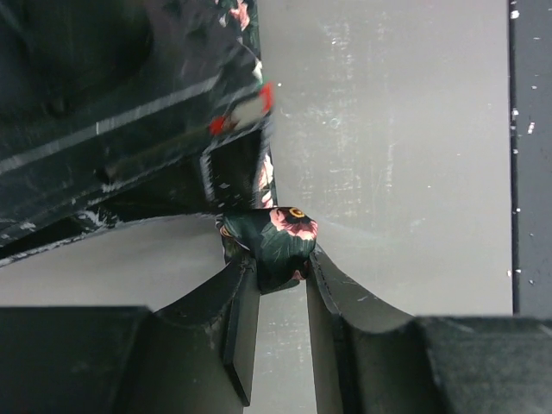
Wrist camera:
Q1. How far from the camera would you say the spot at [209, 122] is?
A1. 8 cm.

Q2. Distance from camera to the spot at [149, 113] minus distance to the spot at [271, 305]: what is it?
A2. -13 cm.

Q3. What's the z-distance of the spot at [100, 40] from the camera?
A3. 7 cm.

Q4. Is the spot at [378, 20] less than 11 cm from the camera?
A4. No.

